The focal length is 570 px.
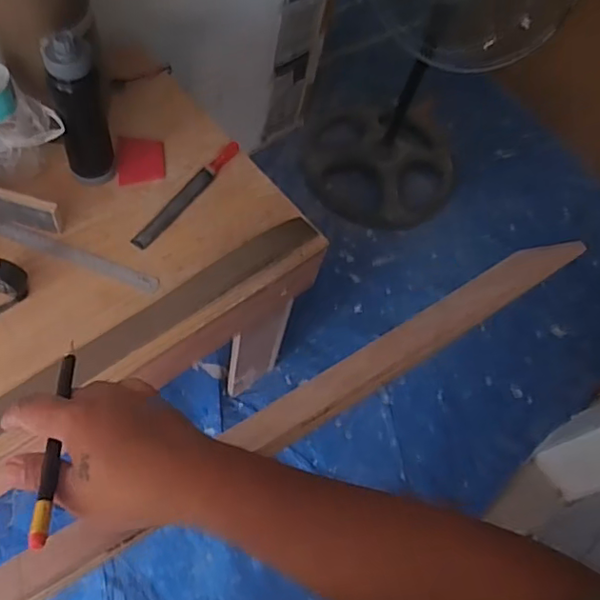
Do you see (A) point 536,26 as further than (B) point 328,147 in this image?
No

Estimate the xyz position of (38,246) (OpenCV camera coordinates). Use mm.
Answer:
(-434, -89, 883)

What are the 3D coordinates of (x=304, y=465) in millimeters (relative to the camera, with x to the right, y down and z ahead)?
(-1, 411, 1438)

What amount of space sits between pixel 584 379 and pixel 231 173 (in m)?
1.187

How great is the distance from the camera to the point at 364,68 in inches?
74.83

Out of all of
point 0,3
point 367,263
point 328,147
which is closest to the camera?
point 0,3

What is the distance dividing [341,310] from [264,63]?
2.363 feet

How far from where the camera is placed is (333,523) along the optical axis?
33.5 centimetres

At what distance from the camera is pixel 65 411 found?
329 millimetres

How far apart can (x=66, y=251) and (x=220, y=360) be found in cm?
66.2

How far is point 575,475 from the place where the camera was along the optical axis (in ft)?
4.771

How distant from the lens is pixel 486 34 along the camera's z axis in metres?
1.362

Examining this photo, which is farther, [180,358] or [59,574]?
[180,358]

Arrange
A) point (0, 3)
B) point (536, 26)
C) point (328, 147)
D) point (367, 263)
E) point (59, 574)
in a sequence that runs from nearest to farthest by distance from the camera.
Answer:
point (59, 574) < point (0, 3) < point (536, 26) < point (367, 263) < point (328, 147)

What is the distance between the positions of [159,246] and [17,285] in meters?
0.233

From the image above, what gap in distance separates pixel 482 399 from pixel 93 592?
1082 mm

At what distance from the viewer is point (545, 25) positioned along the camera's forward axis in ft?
4.114

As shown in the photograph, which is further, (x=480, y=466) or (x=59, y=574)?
(x=480, y=466)

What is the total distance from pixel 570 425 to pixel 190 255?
1.134 m

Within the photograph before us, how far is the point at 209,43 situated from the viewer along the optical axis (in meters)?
1.370

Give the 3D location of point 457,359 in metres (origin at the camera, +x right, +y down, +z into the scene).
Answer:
(0.412, 0.161, 1.632)

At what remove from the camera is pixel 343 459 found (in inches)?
57.54

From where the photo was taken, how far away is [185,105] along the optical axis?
3.469ft
